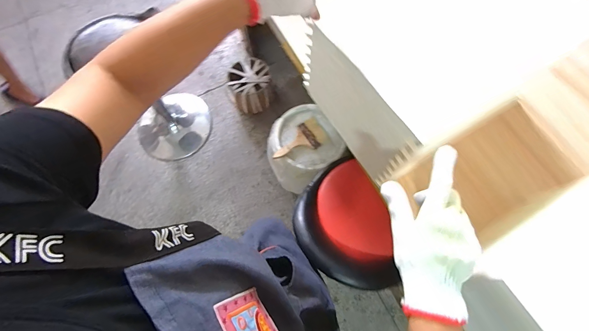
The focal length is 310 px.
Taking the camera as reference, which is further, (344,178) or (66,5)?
(66,5)

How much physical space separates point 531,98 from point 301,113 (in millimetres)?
640

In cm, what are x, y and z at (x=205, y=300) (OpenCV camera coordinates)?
(-7.9, 11.9, 27.0)

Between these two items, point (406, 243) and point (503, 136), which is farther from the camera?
point (503, 136)

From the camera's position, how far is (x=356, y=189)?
881 mm

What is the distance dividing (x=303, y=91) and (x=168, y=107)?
26.54 inches

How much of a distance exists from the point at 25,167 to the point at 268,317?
25.7 centimetres

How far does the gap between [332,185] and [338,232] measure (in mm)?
135

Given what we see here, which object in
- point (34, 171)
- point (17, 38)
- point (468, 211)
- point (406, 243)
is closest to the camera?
point (34, 171)

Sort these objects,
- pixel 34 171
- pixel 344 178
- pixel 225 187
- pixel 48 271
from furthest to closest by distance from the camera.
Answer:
1. pixel 225 187
2. pixel 344 178
3. pixel 34 171
4. pixel 48 271

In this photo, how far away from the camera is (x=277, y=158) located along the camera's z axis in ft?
3.291

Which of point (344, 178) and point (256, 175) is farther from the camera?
point (256, 175)

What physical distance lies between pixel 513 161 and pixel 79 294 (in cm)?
73.5

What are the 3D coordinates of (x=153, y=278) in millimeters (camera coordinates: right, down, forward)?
(-114, 91, 247)

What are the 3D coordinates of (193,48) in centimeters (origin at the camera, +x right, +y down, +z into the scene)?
(-12.0, -13.8, 36.3)

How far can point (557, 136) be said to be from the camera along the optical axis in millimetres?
637

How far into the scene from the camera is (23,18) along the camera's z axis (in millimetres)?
1846

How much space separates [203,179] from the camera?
1469 millimetres

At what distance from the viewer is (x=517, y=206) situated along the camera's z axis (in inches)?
23.28

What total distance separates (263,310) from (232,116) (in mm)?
1331

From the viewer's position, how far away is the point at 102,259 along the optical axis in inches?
8.90

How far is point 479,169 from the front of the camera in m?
0.629

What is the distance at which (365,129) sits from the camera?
53.2 centimetres
